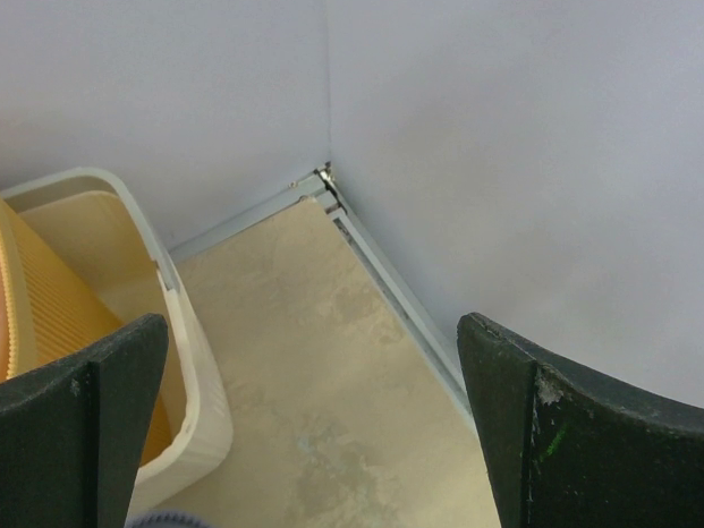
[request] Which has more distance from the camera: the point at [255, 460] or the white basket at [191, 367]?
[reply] The point at [255, 460].
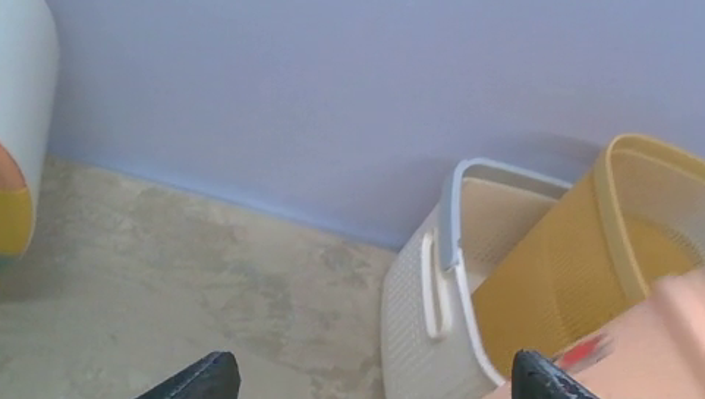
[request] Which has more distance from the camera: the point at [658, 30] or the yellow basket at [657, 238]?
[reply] The yellow basket at [657, 238].
